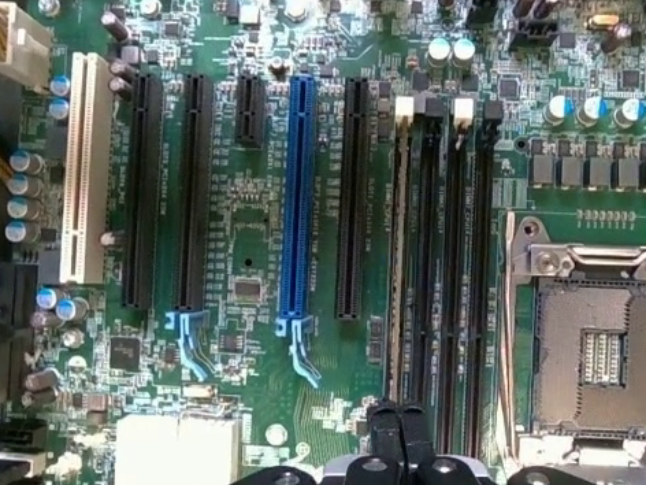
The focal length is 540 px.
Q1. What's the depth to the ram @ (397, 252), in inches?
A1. 8.0 inches, roughly.

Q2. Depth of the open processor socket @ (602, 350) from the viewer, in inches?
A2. Somewhere near 7.5 inches.

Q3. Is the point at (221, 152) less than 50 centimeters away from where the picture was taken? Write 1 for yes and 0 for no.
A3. 1

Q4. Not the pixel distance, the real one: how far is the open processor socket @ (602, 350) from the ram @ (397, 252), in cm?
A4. Estimated: 8.4 centimeters.

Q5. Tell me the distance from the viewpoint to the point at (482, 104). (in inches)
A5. Looks like 8.1 inches.

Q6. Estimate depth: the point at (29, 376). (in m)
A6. Around 0.203 meters.

